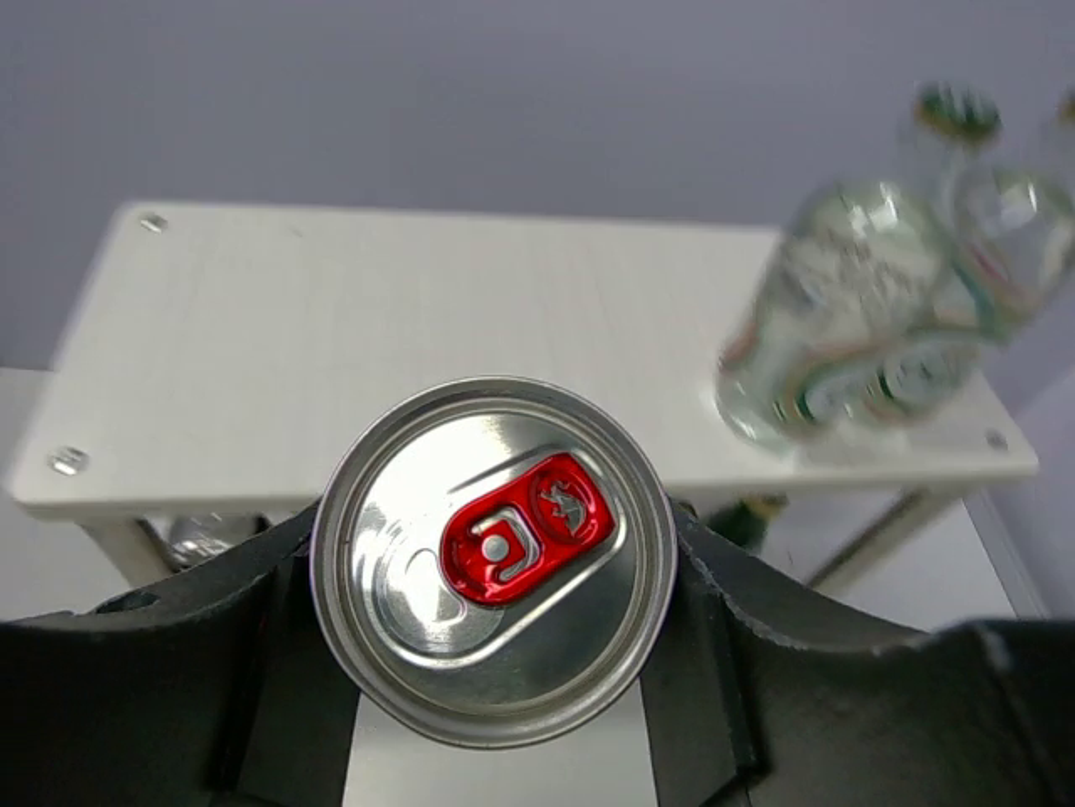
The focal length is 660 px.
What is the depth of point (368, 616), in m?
0.088
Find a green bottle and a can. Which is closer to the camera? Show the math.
Green bottle: at (741, 522), depth ~ 45.6 cm
Can: at (494, 547), depth ~ 9.2 cm
Comparison: 9.2 < 45.6
Closer: can
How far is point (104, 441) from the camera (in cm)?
28.3
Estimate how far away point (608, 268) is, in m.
0.402
